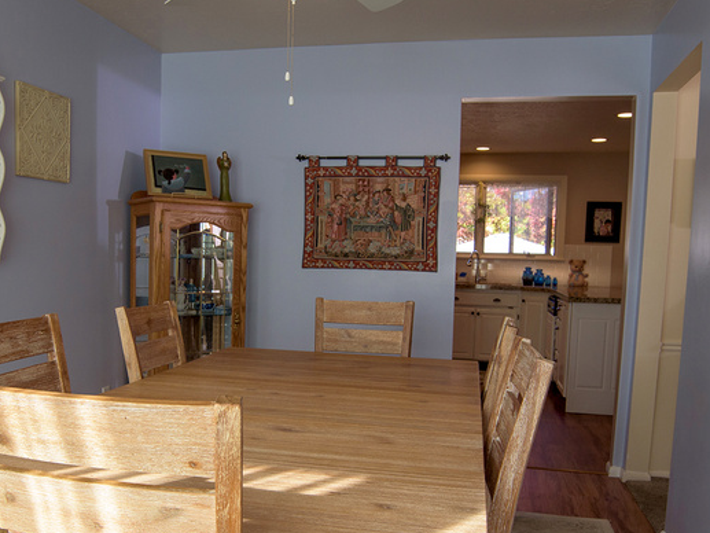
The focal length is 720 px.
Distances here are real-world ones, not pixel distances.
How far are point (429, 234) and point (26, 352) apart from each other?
294 centimetres

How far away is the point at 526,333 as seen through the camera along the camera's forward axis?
7722mm

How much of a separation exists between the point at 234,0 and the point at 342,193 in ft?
4.27

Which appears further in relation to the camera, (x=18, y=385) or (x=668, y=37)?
(x=668, y=37)

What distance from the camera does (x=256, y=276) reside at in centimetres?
455

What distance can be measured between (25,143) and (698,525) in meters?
3.16

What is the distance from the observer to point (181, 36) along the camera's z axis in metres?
4.26

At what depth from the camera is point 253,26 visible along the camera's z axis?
4.09m

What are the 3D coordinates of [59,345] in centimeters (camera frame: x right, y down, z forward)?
(-82, 22, 191)

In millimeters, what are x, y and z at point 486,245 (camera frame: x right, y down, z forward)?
(1486, -215, 8456)

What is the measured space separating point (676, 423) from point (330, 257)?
2.18 meters

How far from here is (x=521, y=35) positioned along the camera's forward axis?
422 cm

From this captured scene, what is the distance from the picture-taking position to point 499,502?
1.42 metres

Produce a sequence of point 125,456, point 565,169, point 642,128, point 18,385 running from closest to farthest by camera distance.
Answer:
point 125,456
point 18,385
point 642,128
point 565,169

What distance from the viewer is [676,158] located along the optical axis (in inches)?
155

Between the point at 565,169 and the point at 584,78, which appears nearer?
the point at 584,78

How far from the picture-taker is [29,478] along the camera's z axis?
0.90 m

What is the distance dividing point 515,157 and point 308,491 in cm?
751

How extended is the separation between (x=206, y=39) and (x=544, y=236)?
198 inches

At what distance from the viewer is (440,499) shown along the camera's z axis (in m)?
1.17

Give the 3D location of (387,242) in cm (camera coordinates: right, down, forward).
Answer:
(19, -13, 441)

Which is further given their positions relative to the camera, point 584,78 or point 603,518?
point 584,78

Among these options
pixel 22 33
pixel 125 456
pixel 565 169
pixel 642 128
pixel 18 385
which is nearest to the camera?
pixel 125 456
